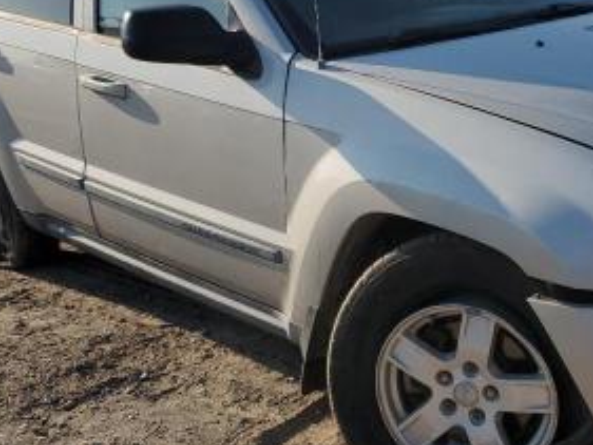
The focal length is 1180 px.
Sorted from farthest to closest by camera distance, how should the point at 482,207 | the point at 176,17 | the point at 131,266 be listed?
the point at 131,266, the point at 176,17, the point at 482,207

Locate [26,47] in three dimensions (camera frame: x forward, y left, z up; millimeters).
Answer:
(4719, 1038, 681)

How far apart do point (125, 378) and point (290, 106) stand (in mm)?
1419

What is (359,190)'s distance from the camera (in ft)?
10.4

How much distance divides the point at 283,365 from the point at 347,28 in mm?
1319

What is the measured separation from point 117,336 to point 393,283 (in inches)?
74.8

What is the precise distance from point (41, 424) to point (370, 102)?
1664mm

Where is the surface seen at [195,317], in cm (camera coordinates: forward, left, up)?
(487, 40, -38)

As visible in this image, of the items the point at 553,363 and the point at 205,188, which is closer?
the point at 553,363

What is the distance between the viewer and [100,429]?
4.00 m

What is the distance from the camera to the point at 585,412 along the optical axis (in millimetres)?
2917

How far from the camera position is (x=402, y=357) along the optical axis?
3.22 m

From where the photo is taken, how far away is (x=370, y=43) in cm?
356

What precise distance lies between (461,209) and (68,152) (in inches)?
82.4

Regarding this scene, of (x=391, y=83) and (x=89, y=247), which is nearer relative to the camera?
(x=391, y=83)

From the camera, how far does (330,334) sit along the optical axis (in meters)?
3.41

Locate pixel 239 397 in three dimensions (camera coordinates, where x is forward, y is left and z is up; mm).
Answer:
(4089, 188, -591)

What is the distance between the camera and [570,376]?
284 cm

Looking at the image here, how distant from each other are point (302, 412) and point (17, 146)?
1780mm

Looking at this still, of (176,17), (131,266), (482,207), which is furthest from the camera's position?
(131,266)

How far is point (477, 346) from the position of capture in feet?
10.0

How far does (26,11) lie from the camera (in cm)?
480

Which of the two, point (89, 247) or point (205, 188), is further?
point (89, 247)
